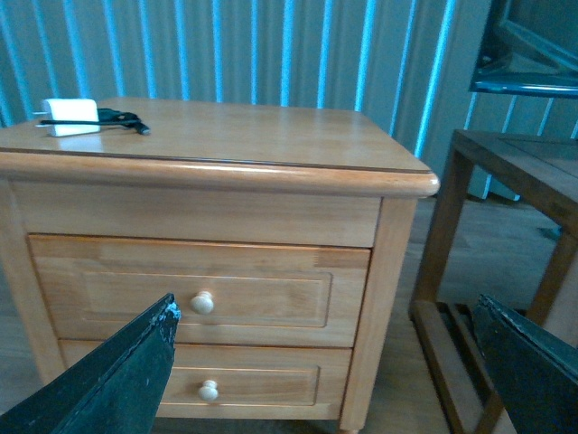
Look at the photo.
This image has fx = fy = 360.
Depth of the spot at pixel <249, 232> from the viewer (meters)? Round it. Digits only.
0.38

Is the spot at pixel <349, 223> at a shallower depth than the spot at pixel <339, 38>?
yes

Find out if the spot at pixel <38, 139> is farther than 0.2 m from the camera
yes

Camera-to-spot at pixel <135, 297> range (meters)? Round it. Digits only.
0.42

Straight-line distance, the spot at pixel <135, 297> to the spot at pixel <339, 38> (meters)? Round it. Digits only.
1.40

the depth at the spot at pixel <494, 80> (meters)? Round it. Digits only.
0.51

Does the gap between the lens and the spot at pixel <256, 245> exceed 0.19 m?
yes

